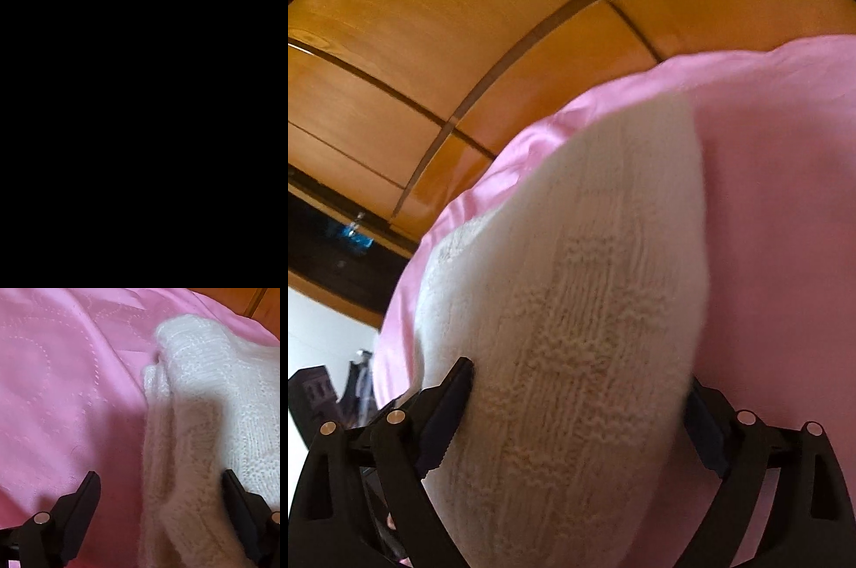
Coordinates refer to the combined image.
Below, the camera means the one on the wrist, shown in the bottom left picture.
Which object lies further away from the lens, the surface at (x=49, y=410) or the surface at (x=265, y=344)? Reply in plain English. In terms of distance to the camera, between the surface at (x=49, y=410) and the surface at (x=265, y=344) the larger belongs to the surface at (x=265, y=344).
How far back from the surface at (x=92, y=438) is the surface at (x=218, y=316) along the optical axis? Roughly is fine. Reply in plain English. The surface at (x=218, y=316) sits deeper in the scene than the surface at (x=92, y=438), by 0.19 m.
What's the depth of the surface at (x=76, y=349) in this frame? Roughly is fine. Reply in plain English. Measured from the camera, the surface at (x=76, y=349) is 0.22 m away.
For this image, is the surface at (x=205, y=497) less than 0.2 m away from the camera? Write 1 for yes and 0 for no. 1
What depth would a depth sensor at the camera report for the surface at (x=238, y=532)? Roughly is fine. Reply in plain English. The surface at (x=238, y=532) sits 0.08 m from the camera.
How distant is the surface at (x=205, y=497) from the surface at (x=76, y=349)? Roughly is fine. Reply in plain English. The surface at (x=205, y=497) lies at a distance from the surface at (x=76, y=349) of about 0.20 m.
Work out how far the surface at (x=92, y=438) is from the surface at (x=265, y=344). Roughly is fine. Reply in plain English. The vector from the surface at (x=92, y=438) to the surface at (x=265, y=344) has a length of 0.38 m.
